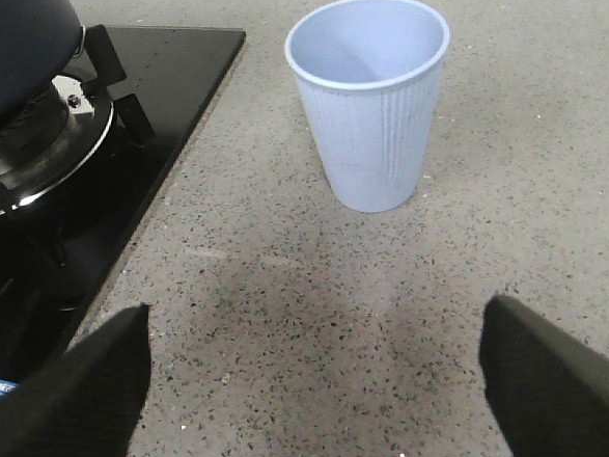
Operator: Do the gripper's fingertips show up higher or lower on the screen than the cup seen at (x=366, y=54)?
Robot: lower
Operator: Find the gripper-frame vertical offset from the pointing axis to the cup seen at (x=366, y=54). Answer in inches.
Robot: 1.8in up
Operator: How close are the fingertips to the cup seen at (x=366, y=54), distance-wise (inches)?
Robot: 8.6in
